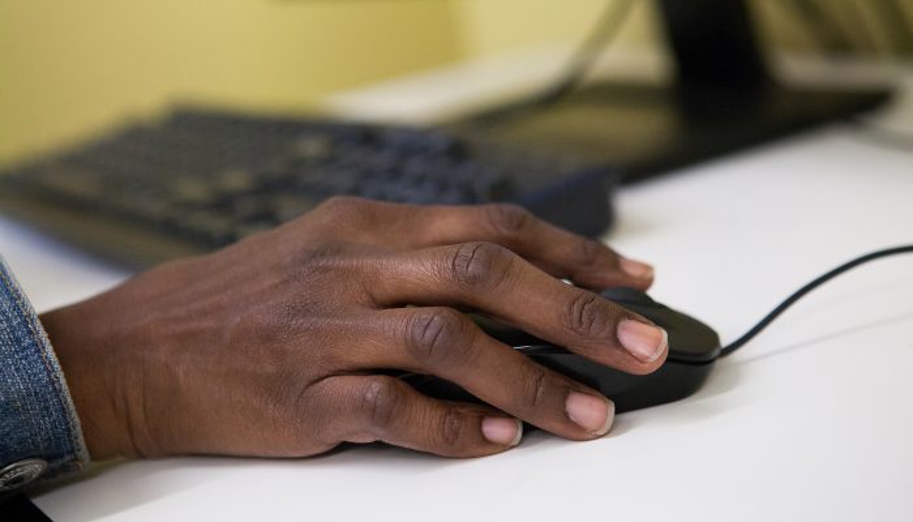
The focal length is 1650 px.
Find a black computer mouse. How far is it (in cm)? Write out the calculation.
Position in the image: (609, 380)
Endpoints: (403, 377), (719, 351)
Apparent span = √((719 − 403)² + (377 − 351)²) = 317 px
Physical span ≈ 9.6 cm
Distance = focal length × physical span / apparent span = 1650 × 9.6 / 317 = 50.0 cm
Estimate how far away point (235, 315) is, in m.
0.536
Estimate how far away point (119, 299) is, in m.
0.575
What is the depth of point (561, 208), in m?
0.651
